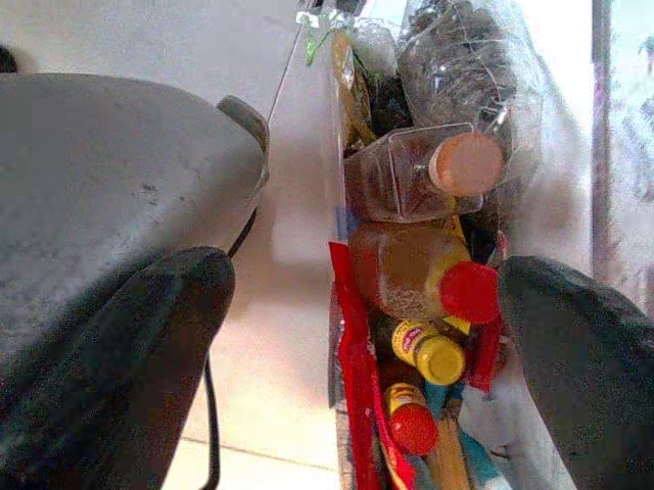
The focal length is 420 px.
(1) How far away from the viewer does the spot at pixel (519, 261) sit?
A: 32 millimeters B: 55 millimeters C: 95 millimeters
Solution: C
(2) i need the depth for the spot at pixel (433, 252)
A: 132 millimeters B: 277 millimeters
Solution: B
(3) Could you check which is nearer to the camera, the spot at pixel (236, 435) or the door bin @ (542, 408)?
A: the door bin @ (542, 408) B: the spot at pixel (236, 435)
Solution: A
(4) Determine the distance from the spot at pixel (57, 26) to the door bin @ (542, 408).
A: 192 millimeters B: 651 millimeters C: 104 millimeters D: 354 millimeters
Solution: B
